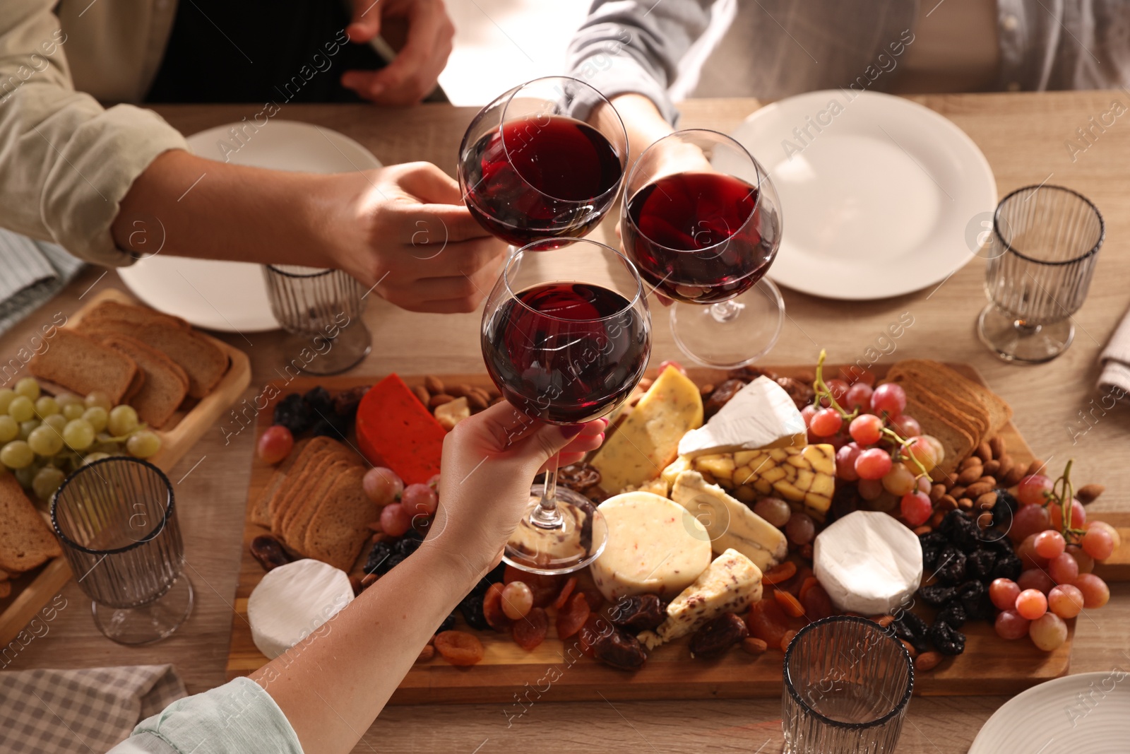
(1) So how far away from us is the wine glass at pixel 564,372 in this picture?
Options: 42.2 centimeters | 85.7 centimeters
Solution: 85.7 centimeters
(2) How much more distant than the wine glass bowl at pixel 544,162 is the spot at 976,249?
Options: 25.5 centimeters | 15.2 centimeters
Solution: 25.5 centimeters
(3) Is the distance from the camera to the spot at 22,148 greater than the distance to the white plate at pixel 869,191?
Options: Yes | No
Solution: No
